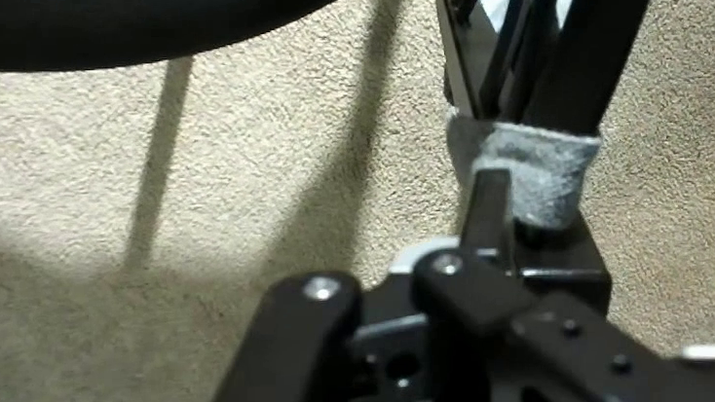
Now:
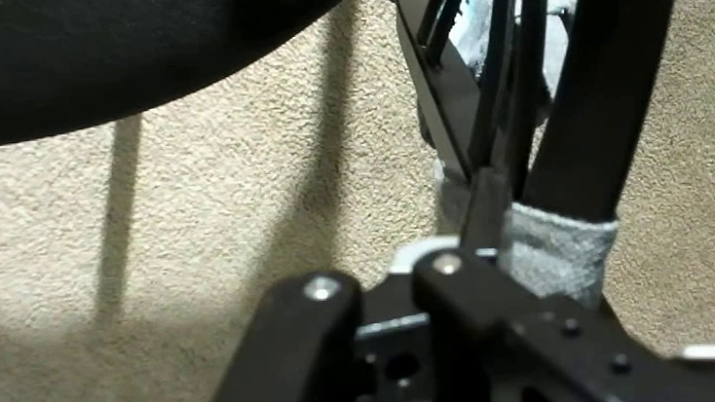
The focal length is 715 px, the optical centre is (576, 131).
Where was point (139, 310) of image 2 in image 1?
[166, 259]
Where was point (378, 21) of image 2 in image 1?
[423, 4]
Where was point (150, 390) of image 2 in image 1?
[166, 338]
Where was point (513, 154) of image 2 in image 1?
[517, 86]
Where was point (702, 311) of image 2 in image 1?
[712, 330]
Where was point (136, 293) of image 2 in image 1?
[165, 242]
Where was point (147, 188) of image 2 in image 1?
[187, 141]
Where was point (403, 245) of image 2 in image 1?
[424, 226]
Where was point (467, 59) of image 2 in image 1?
[494, 21]
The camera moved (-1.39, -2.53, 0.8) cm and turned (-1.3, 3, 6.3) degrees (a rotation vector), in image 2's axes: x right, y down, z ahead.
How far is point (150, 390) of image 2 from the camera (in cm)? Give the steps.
In image 1: (166, 338)
Lens distortion: small
Corrected for the turn = (166, 338) rotated by (1.3, -3, -6.3) degrees = (143, 373)
Disparity in y = 373 - 390 = -17 px
Pixels from centre = 373 - 131 = 242 px
Depth = (focal length * move down - pixels from centre * move ahead) / disparity = (715 * (-2.53) - 242 * 0.8) / (-17) = (-1808.95 - 193.6) / (-17) = -2002.55 / (-17) = 117.8 cm
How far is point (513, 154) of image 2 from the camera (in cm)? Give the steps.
In image 1: (517, 86)
Lens distortion: small
Corrected for the turn = (517, 86) rotated by (1.3, -3, -6.3) degrees = (474, 78)
Disparity in y = 78 - 154 = -76 px
Pixels from centre = 78 - 131 = -53 px
Depth = (focal length * move down - pixels from centre * move ahead) / disparity = (715 * (-2.53) - (-53) * 0.8) / (-76) = (-1808.95 - (-42.4)) / (-76) = -1766.55 / (-76) = 23.2 cm
